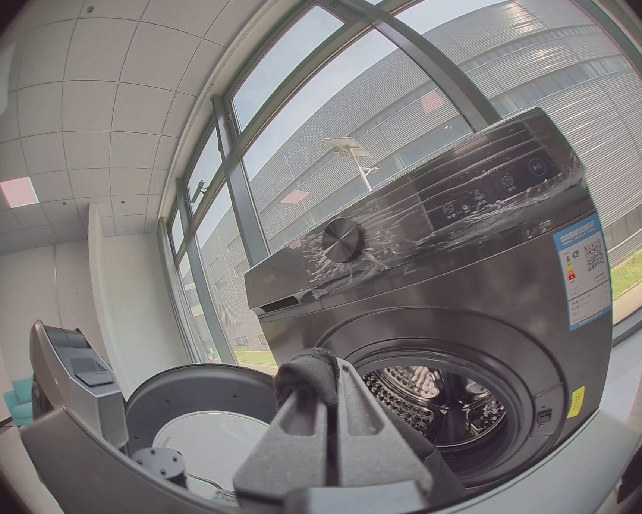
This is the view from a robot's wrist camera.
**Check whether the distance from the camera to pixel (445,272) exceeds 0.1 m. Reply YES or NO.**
YES

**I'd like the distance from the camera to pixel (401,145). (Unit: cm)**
Approximately 78.8 cm

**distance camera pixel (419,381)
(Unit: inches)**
Approximately 19.9 in

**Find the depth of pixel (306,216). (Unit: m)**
Approximately 1.191 m

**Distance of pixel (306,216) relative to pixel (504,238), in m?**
Approximately 1.105 m

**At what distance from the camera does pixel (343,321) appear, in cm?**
Approximately 28.3 cm

